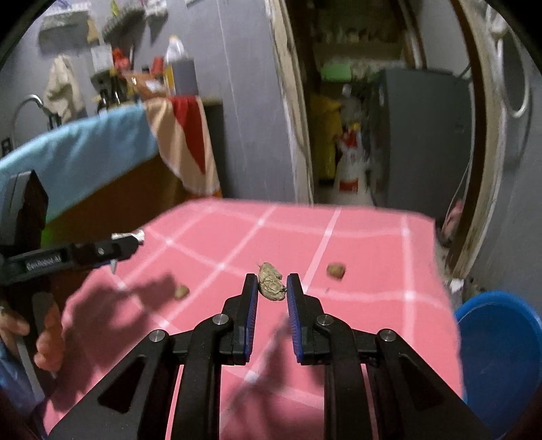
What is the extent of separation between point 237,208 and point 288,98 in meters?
0.40

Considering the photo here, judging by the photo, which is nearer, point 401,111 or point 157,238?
point 157,238

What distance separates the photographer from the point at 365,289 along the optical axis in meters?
0.18

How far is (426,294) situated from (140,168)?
49.9cm

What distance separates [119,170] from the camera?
1.020 feet

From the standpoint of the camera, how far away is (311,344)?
0.210 ft

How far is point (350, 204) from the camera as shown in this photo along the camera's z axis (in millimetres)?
1338

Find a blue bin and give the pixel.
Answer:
[501,355]

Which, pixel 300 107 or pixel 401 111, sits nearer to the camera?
pixel 300 107

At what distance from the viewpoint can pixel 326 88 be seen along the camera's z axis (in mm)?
1369

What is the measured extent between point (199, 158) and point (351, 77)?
145.8 centimetres

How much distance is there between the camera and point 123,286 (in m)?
0.22

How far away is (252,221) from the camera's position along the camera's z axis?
330 millimetres

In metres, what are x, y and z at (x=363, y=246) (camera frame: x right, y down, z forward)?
(0.114, 0.025, 0.231)

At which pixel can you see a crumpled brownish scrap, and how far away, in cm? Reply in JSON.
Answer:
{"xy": [269, 282], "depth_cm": 12.3}

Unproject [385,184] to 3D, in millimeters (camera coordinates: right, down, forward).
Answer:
(602, -209, 942)

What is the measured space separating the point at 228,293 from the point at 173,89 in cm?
54.8

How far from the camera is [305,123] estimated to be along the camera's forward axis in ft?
1.95

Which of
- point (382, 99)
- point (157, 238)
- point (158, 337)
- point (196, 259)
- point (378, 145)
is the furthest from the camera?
point (378, 145)

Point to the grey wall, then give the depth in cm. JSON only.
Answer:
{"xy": [250, 101], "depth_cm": 56.6}
